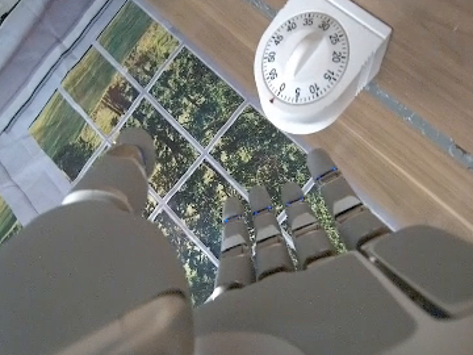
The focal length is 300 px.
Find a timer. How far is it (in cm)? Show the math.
Location: (319, 54)
Endpoints: (266, 31), (357, 93)
Size in pixels = √((357 − 266)² + (93 − 31)²) = 110 px
Real size ≈ 8.6 cm
Distance from the camera = focal length × real size ÷ size in pixels = 300 × 8.6 ÷ 110 = 23.5 cm
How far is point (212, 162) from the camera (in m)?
0.604
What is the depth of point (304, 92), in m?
0.222
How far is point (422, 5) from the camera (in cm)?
17.4
